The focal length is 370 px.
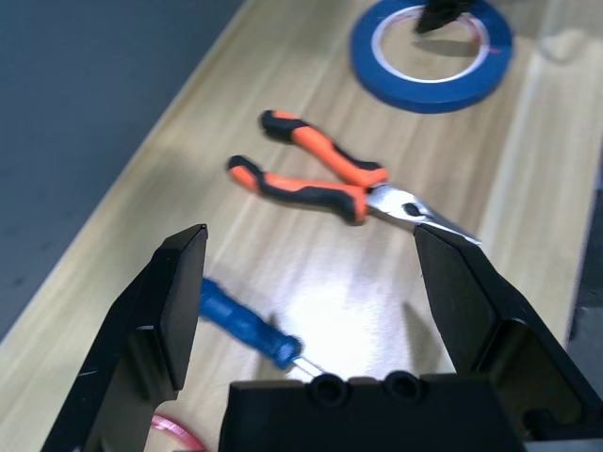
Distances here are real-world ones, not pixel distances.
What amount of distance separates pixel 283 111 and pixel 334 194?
0.288 ft

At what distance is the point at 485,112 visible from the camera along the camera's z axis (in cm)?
25.3

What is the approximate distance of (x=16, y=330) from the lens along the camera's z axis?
0.221m

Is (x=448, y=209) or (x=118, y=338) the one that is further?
(x=448, y=209)

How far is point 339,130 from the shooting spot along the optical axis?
0.260 meters

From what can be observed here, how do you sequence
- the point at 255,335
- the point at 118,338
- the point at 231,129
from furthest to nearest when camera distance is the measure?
the point at 231,129, the point at 255,335, the point at 118,338

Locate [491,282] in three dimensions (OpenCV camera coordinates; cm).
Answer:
(4.7, 1.3, 9.0)

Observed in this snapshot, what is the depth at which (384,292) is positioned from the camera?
20.9 centimetres

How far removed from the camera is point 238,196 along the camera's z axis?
0.817ft

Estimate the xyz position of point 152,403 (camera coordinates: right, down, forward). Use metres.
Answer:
(-0.035, 0.041, 0.086)

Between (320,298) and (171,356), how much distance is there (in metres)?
0.135

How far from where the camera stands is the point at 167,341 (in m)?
0.082

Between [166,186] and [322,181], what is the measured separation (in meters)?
0.109

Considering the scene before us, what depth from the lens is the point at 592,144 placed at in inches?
9.09

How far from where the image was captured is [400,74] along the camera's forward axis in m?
0.267

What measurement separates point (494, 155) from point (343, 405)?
0.225 m

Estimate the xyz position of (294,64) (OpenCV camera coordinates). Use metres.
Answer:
(-0.005, -0.130, 0.294)

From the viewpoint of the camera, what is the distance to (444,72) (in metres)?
0.266

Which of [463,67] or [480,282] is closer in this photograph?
[480,282]

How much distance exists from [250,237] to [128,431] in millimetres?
166

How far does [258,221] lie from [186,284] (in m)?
0.140

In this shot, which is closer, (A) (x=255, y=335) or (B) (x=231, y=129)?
(A) (x=255, y=335)

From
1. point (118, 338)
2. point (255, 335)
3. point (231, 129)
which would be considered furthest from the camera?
point (231, 129)
